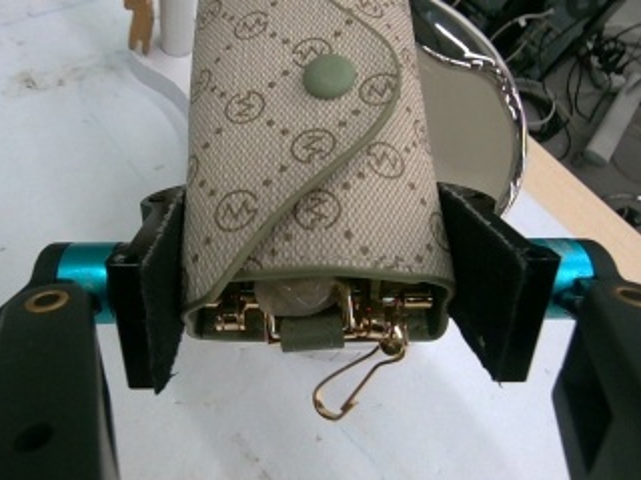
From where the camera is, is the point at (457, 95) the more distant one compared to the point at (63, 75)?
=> No
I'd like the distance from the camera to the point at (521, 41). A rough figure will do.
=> Approximately 1.39 m
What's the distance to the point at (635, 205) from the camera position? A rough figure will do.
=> Approximately 1.25 m
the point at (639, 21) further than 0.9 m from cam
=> Yes
